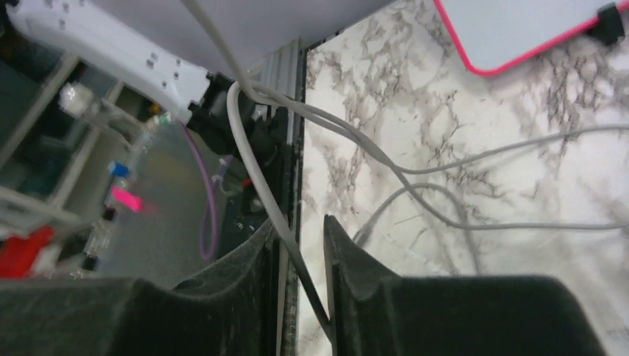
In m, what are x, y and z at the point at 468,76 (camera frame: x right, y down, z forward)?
(0.181, -0.123, 0.380)

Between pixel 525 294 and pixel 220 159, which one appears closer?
pixel 525 294

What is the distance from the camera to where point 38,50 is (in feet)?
6.05

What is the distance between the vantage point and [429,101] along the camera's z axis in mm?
396

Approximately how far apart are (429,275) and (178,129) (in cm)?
68.2

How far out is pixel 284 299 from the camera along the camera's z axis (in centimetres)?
37.4

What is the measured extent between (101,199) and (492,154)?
102.87 inches

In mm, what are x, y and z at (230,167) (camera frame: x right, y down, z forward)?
(-151, -22, 565)

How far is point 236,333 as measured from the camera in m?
0.07

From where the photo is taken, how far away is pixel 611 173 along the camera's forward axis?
25.6 centimetres

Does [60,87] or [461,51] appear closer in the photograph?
[461,51]

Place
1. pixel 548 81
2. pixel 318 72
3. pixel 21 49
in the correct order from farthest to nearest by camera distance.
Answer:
pixel 21 49
pixel 318 72
pixel 548 81

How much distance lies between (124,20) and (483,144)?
2.220ft

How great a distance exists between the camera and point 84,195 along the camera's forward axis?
86.10 inches

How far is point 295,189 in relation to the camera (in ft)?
1.49

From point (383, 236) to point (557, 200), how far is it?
0.16m

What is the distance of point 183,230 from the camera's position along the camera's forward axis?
0.55 meters

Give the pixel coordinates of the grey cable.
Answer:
(256,178)
